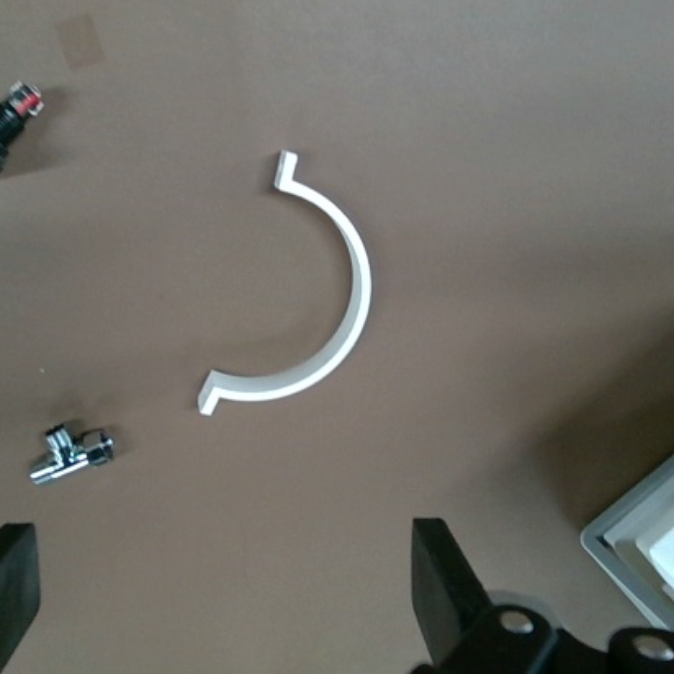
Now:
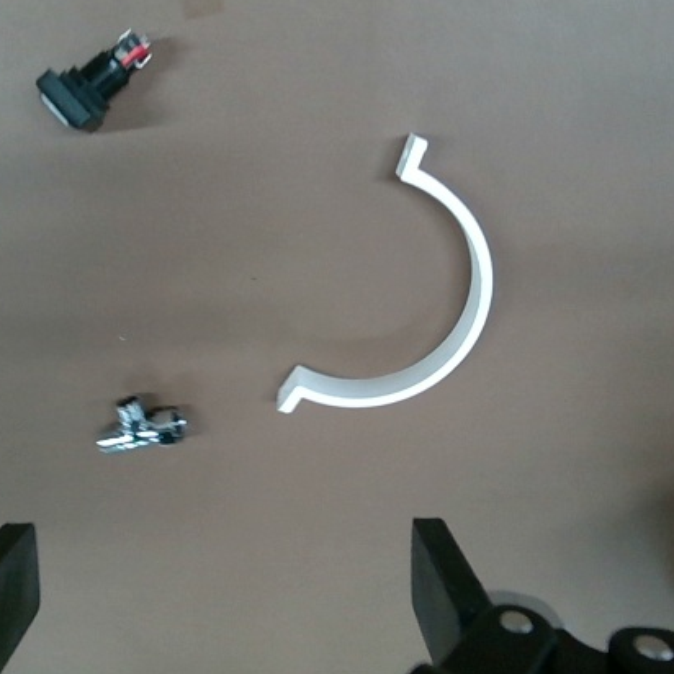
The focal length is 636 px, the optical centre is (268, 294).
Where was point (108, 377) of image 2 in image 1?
[33, 409]
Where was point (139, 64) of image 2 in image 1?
[33, 112]
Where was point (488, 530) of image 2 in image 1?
[402, 496]
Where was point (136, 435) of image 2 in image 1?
[67, 462]
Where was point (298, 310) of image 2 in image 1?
[205, 319]
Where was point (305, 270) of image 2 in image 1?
[206, 282]
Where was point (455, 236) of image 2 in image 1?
[333, 234]
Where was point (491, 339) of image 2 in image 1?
[376, 323]
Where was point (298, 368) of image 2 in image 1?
[212, 373]
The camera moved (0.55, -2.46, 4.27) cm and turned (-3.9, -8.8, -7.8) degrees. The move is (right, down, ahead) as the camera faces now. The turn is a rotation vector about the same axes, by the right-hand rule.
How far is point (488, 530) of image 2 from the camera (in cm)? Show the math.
Match in image 1: (402, 496)
Lens distortion: small
Without the rotation = (402, 496) rotated by (3.9, 8.8, 7.8) degrees = (477, 480)
Shift in y = 480 − 530 = -50 px
Pixels from centre = 480 − 294 = 186 px
Depth = (focal length × move down − pixels from centre × move ahead) ÷ shift = (636 × (-2.46) − 186 × 4.27) ÷ (-50) = (-1564.56 − 794.22) ÷ (-50) = -2358.78 ÷ (-50) = 47.2 cm
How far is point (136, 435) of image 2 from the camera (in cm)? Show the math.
Match in image 1: (67, 462)
Lens distortion: small
Without the rotation = (67, 462) rotated by (3.9, 8.8, 7.8) degrees = (155, 390)
Shift in y = 390 − 435 = -45 px
Pixels from centre = 390 − 294 = 96 px
Depth = (focal length × move down − pixels from centre × move ahead) ÷ shift = (636 × (-2.46) − 96 × 4.27) ÷ (-45) = (-1564.56 − 409.92) ÷ (-45) = -1974.48 ÷ (-45) = 43.9 cm
